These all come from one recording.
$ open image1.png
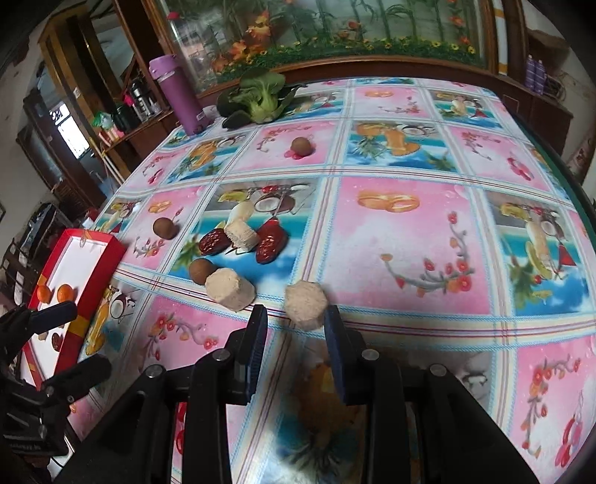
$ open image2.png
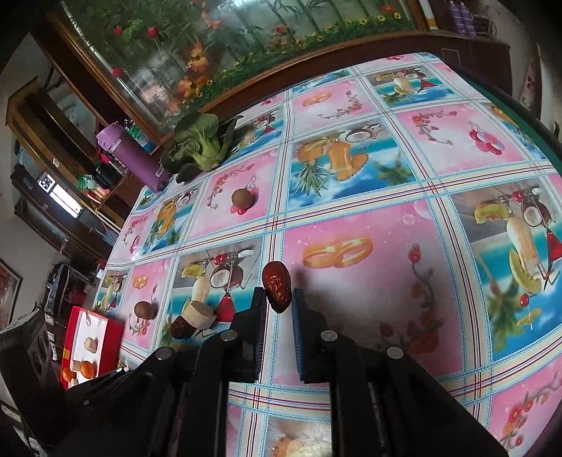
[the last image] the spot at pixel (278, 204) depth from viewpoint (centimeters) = 21
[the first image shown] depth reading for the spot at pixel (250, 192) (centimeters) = 23
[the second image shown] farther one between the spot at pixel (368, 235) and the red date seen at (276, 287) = spot at pixel (368, 235)
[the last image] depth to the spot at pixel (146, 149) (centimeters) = 120
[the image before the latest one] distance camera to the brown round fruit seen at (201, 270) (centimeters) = 16
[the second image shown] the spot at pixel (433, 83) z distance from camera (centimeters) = 21
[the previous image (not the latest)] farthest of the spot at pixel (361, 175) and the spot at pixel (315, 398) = spot at pixel (361, 175)
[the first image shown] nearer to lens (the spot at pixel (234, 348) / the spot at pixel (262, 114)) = spot at pixel (234, 348)
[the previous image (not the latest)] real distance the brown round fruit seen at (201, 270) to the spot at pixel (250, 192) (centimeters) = 10
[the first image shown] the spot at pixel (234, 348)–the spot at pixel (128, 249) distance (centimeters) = 25
